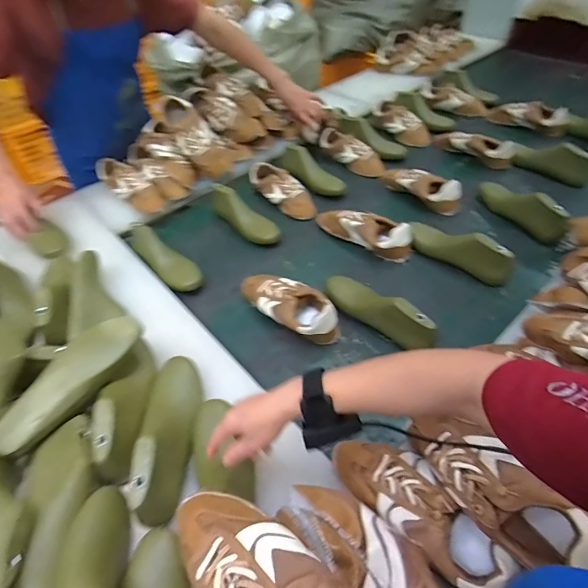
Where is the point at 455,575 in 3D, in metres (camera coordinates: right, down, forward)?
(0.186, 0.326, 0.437)

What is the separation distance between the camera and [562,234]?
2.999 feet

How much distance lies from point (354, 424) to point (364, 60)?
6.529 ft

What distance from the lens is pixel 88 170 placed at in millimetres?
1173

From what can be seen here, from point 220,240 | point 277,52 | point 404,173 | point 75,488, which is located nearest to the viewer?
point 75,488

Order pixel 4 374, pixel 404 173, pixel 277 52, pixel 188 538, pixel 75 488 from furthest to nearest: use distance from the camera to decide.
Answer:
pixel 277 52
pixel 404 173
pixel 4 374
pixel 75 488
pixel 188 538

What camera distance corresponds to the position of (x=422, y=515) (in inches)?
18.54

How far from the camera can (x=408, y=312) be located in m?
0.709

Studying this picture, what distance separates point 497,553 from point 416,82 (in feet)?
5.313

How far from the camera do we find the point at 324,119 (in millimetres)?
1246

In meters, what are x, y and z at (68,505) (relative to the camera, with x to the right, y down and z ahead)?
(-0.289, 0.271, 0.485)

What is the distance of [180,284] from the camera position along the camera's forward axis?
2.823 ft

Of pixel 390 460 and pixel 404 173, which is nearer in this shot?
pixel 390 460

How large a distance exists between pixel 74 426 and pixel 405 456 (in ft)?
1.584

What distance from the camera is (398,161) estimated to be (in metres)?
1.230

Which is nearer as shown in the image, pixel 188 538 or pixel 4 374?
pixel 188 538

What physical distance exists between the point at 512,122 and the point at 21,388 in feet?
5.900

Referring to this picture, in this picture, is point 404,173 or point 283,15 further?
point 283,15

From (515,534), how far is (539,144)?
166.7 centimetres

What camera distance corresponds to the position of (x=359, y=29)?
182.3 centimetres

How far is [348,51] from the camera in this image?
6.427 feet

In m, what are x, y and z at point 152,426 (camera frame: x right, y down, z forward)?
(-0.210, 0.196, 0.560)

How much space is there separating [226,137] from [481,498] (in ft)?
3.722
